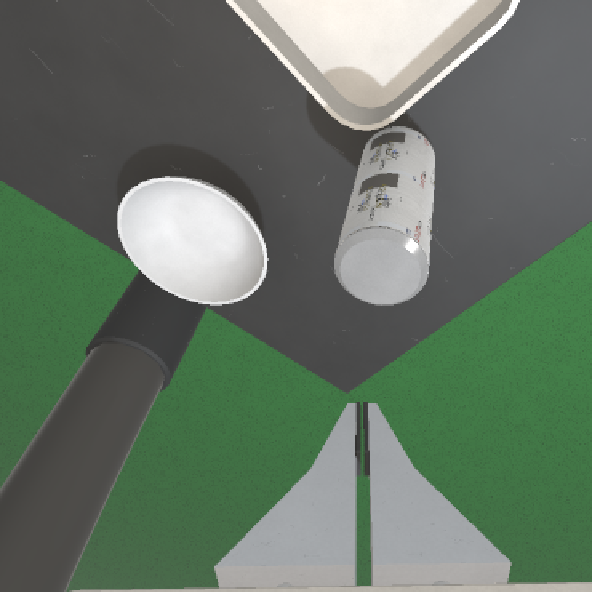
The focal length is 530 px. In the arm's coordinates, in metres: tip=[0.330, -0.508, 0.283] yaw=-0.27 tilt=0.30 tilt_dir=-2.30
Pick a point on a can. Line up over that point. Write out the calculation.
Can: at (389, 220)
Where the gripper would land: (408, 120)
Error right in the image: about -0.001 m
Error up in the image: about -0.002 m
Image right, in the arm's axes = (cos(yaw), sin(yaw)) = (cos(-0.27), sin(-0.27)) = (0.964, -0.267)
Image up, in the arm's axes = (-sin(yaw), cos(yaw)) = (0.267, 0.964)
Move = error right * image right + error up * image up = -0.001 * (0.964, -0.267) + (-0.002) * (0.267, 0.964) = (-0.001, -0.002) m
New position = tip + move = (0.330, -0.508) + (-0.001, -0.002) = (0.329, -0.510) m
Length of the move = sqrt((-0.001)^2 + (-0.002)^2) = 0.002 m
Lined up to begin with (within 0.02 m)? 0.002 < 0.02, so yes
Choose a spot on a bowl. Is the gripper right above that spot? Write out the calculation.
Bowl: at (192, 240)
Where the gripper would land: (408, 120)
Error right in the image: about -0.177 m
Error up in the image: about -0.109 m
Image right, in the arm's axes = (cos(yaw), sin(yaw)) = (cos(-0.27), sin(-0.27)) = (0.964, -0.267)
Image up, in the arm's axes = (-sin(yaw), cos(yaw)) = (0.267, 0.964)
Move = error right * image right + error up * image up = -0.177 * (0.964, -0.267) + (-0.109) * (0.267, 0.964) = (-0.200, -0.058) m
New position = tip + move = (0.330, -0.508) + (-0.200, -0.058) = (0.130, -0.566) m
Length of the move = sqrt((-0.200)^2 + (-0.058)^2) = 0.208 m
Lined up (within 0.02 m)? 0.208 >= 0.02, so no
